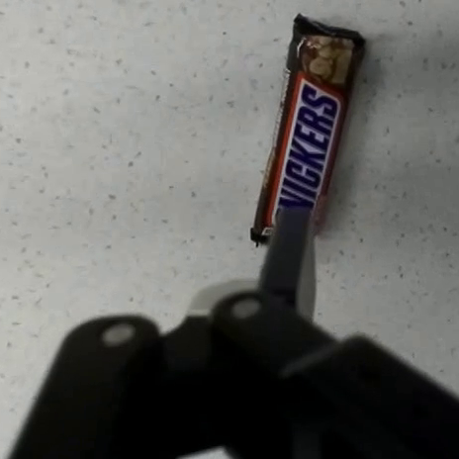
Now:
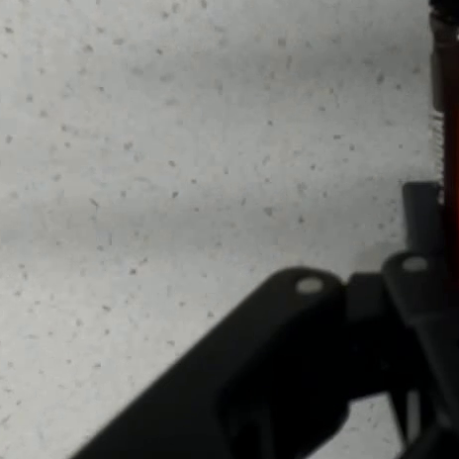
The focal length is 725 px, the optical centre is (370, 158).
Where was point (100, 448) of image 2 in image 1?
on the gripper
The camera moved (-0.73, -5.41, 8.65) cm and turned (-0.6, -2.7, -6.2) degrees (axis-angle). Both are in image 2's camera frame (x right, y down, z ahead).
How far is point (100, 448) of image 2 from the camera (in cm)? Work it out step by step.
Match in image 1: it moves with the camera, so can't triangulate
Estimated depth ≈ 8.7 cm
